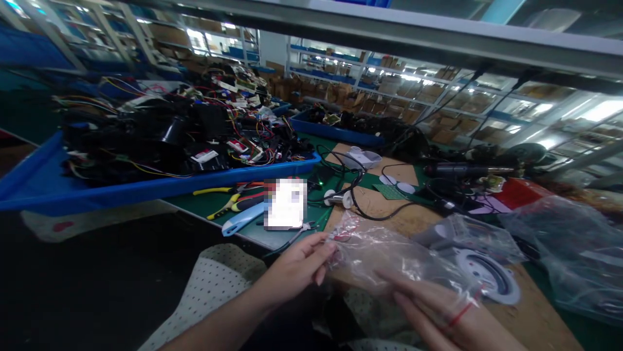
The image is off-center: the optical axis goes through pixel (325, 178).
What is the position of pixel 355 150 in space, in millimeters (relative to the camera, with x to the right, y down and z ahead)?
(111, -140, 565)

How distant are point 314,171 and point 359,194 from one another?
0.18 meters

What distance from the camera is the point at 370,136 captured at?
30.63 inches

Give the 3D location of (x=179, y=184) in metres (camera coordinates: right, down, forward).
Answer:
(-0.315, 0.016, 0.326)

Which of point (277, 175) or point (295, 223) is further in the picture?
point (277, 175)

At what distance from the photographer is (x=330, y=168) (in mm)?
528

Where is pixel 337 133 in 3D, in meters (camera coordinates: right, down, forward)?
(0.063, -0.311, 0.784)

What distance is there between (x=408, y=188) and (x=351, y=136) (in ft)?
1.46

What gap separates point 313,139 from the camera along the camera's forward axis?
30.20 inches

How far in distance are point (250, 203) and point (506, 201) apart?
93.3 cm

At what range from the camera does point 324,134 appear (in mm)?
782

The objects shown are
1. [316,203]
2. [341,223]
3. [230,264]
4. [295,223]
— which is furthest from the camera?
[230,264]

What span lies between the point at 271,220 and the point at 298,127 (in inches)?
25.48

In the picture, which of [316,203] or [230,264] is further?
[230,264]

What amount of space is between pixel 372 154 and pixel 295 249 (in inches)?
21.12

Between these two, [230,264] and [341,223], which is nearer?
[341,223]

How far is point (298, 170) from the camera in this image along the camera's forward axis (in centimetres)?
48.1

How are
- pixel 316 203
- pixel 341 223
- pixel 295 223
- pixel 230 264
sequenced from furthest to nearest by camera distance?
pixel 230 264, pixel 316 203, pixel 295 223, pixel 341 223

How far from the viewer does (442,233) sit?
11.00 inches

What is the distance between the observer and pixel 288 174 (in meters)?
0.47

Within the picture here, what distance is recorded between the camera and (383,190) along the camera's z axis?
489 millimetres

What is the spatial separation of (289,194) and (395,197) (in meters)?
0.32

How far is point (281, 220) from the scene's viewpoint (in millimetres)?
329
